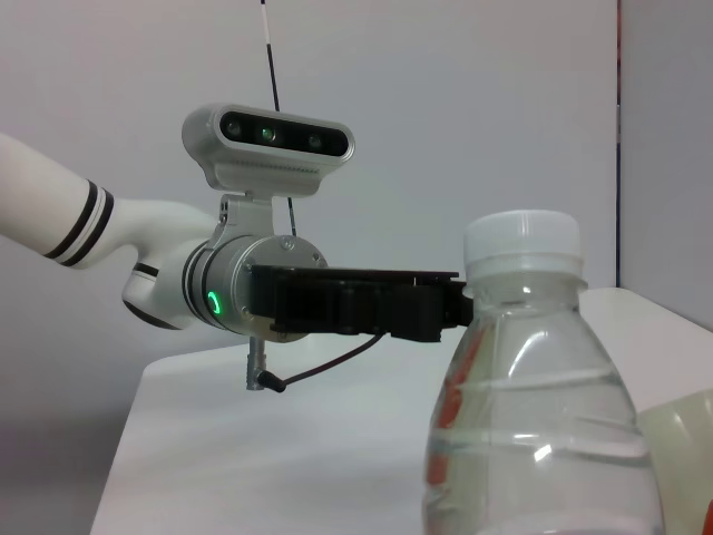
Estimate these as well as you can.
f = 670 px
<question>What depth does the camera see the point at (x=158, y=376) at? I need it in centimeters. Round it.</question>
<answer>74 cm.</answer>
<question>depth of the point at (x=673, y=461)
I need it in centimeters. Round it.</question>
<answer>45 cm.</answer>
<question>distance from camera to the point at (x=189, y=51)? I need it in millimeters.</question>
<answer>744 mm.</answer>
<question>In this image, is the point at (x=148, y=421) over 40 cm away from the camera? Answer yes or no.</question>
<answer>Yes.</answer>
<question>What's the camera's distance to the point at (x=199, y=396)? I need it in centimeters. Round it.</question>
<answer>68 cm.</answer>
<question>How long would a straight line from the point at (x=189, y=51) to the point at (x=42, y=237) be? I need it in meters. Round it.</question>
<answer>0.37 m.</answer>
